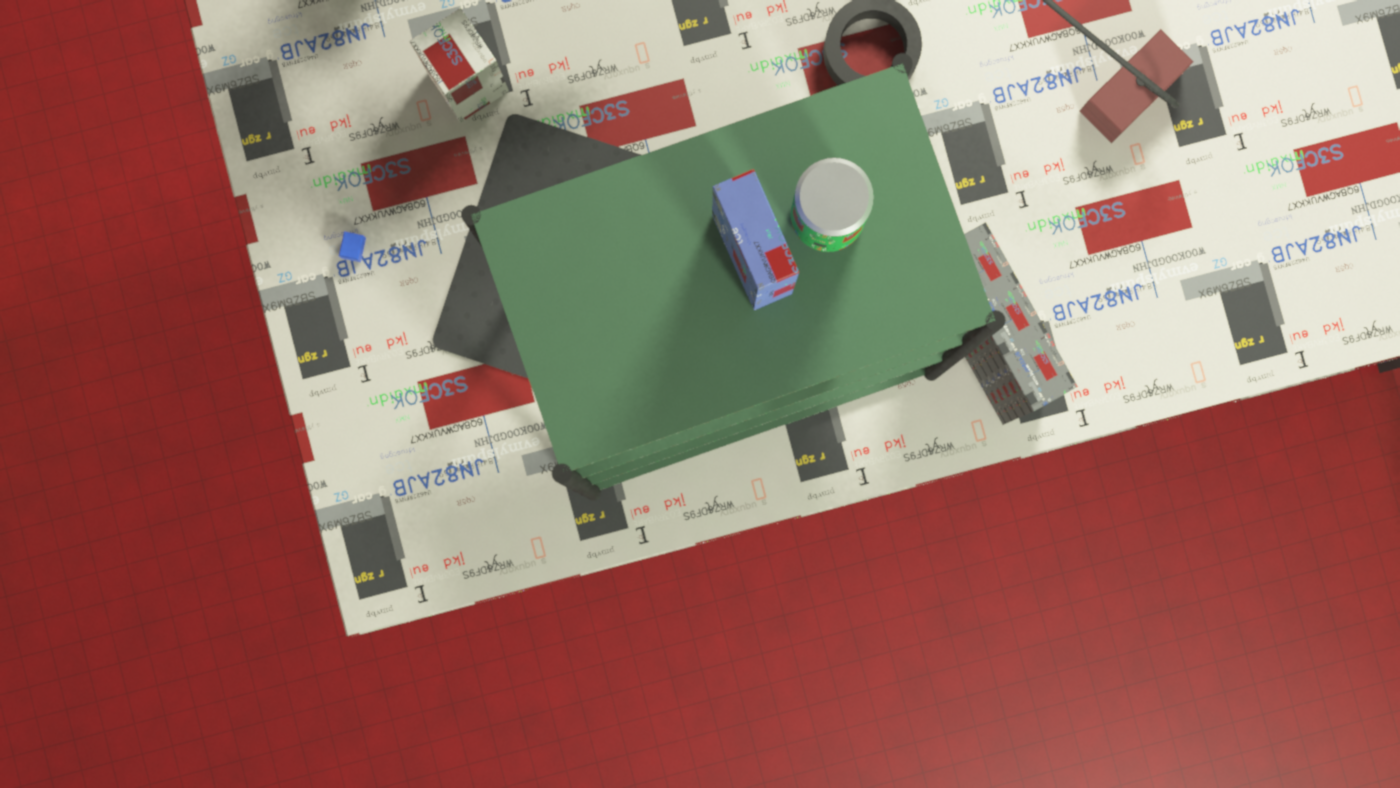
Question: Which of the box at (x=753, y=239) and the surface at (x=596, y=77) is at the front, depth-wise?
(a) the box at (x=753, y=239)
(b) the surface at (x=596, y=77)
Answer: (a)

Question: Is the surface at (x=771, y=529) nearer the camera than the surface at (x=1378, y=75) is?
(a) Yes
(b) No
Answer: (b)

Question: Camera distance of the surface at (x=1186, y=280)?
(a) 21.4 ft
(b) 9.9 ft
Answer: (b)

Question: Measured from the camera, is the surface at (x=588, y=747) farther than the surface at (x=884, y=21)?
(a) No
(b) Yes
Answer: (b)

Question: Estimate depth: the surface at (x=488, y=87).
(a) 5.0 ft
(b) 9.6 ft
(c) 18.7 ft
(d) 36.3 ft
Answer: (b)

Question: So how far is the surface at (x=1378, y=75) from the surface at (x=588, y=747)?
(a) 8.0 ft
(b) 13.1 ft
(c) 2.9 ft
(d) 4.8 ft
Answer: (d)

